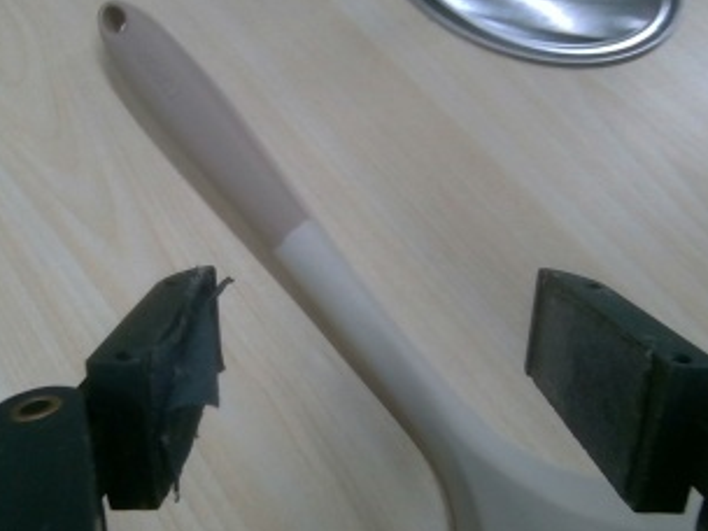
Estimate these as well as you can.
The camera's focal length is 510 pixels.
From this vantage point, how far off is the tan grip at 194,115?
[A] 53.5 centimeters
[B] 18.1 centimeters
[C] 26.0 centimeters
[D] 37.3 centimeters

B

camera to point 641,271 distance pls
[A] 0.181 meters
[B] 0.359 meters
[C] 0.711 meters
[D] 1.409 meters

A

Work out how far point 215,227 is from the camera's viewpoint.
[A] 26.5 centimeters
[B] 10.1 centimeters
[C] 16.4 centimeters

C

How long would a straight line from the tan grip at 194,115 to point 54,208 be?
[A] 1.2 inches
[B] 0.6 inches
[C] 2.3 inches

C

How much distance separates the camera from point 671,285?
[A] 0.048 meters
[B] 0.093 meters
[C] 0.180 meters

C

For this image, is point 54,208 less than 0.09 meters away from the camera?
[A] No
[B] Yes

A

